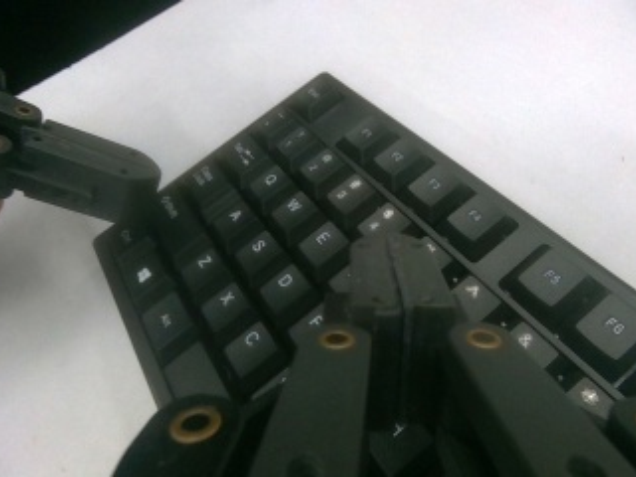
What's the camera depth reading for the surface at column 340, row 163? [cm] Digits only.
16.2
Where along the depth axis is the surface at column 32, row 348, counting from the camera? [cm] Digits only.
18.5
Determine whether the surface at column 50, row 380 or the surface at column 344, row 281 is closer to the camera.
surface at column 344, row 281
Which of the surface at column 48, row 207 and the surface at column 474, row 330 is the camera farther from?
surface at column 48, row 207
